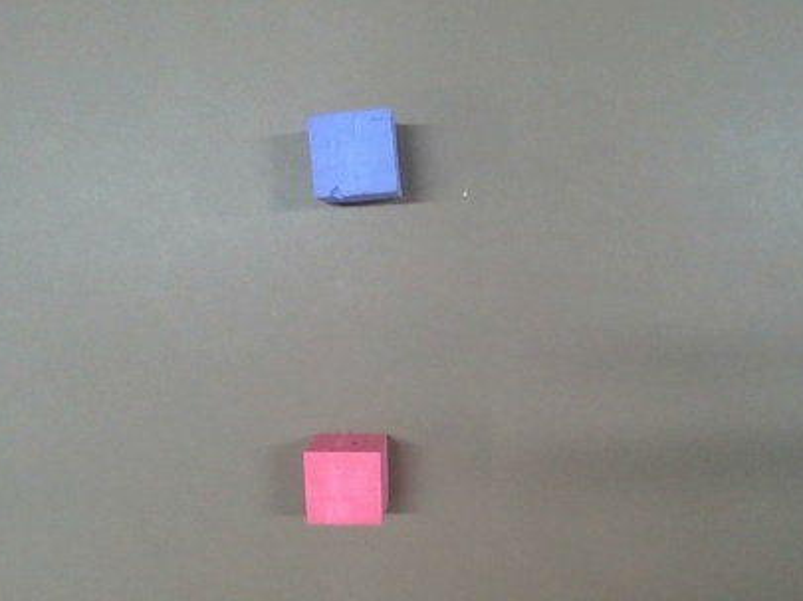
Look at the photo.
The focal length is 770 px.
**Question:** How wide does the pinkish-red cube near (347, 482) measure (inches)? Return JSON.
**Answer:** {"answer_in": 2.6}

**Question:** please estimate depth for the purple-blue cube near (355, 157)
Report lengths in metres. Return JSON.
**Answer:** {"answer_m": 0.555}

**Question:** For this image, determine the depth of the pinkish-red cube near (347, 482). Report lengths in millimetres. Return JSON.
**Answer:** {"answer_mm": 595}

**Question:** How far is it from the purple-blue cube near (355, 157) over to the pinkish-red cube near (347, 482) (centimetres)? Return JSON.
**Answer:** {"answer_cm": 24.3}

